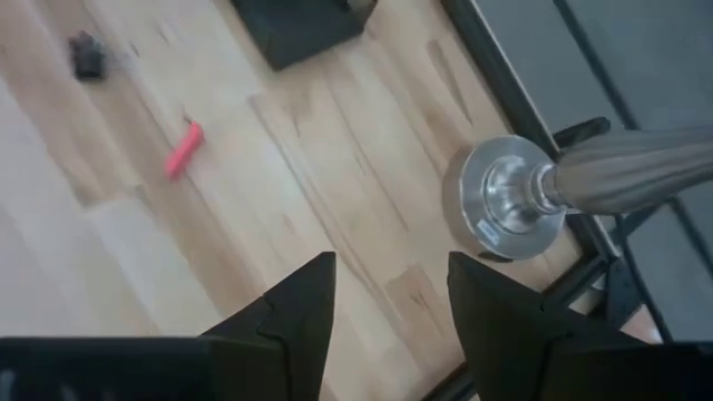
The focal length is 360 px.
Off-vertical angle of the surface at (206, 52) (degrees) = 90
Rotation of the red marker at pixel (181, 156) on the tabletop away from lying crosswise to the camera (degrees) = 62
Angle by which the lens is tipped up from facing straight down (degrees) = 19
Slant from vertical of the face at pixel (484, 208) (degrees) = 63
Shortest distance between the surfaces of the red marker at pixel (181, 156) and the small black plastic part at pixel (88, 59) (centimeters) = 8.0
